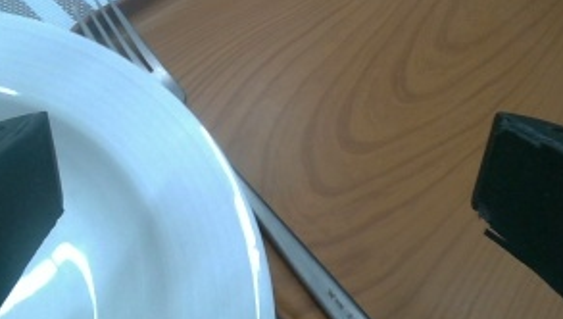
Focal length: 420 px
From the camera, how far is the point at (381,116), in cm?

I'd estimate 21.0 centimetres.

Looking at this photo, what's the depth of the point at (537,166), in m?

Depth: 0.078 metres.

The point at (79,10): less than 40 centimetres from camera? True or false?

true

